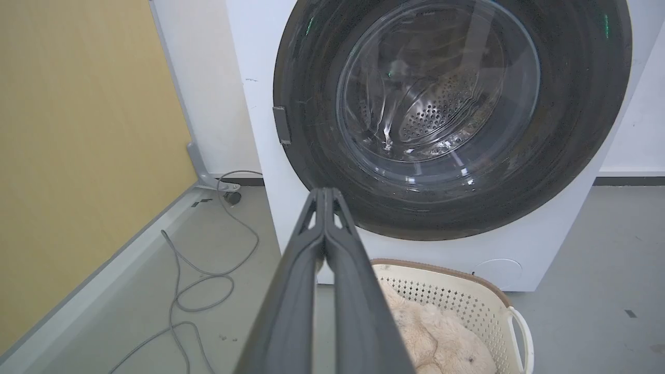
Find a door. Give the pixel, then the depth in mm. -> column 322, row 171, 453 millimetres
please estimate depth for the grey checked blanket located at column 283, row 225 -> I don't see any grey checked blanket in this image.
